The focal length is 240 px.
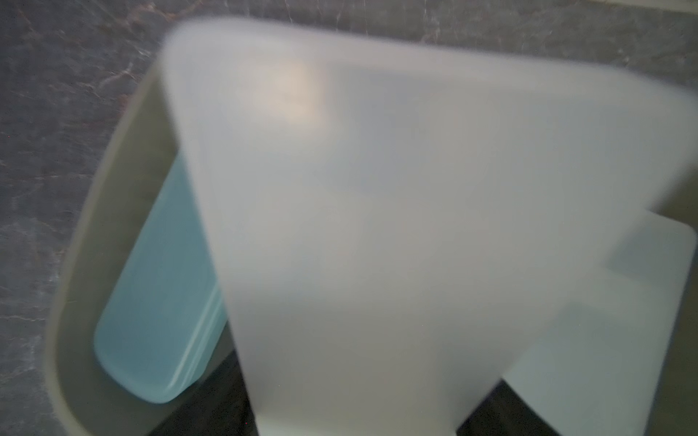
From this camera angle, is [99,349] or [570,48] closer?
[99,349]

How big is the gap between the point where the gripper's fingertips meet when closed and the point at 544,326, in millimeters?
155

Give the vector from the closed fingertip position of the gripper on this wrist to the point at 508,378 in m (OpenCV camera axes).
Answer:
(0.108, 0.056, 0.073)

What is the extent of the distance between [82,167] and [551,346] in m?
0.407

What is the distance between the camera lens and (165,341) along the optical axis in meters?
0.146

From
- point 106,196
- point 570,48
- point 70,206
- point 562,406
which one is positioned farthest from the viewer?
point 70,206

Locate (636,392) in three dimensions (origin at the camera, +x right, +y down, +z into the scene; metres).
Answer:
(0.191, 0.112, 0.163)

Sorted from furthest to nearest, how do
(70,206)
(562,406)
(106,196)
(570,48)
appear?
(70,206)
(570,48)
(562,406)
(106,196)

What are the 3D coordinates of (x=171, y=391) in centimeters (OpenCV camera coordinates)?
(-10.5, 9.7, 14.3)

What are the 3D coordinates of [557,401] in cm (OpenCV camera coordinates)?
(14.0, 12.0, 16.6)

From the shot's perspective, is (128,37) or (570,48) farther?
(128,37)

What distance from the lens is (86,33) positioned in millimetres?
237

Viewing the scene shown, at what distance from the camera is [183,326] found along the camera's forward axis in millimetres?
146

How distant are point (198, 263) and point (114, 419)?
0.095 metres

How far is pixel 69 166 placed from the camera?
0.733 ft

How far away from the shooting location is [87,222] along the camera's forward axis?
0.433ft

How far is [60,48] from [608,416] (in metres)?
0.537

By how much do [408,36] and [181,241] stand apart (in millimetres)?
226

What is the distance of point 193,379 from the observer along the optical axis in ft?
0.473

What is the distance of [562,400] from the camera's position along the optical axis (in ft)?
0.543

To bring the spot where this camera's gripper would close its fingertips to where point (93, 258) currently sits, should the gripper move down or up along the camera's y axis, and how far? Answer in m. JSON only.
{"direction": "up", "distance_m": 0.026}

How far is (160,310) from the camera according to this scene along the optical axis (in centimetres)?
14.8

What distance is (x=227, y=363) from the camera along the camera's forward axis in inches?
3.03

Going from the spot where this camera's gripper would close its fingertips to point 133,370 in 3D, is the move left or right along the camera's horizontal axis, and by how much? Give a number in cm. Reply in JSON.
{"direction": "left", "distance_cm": 13.1}

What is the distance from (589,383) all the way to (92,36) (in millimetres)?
495

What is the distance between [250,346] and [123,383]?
5.74 inches
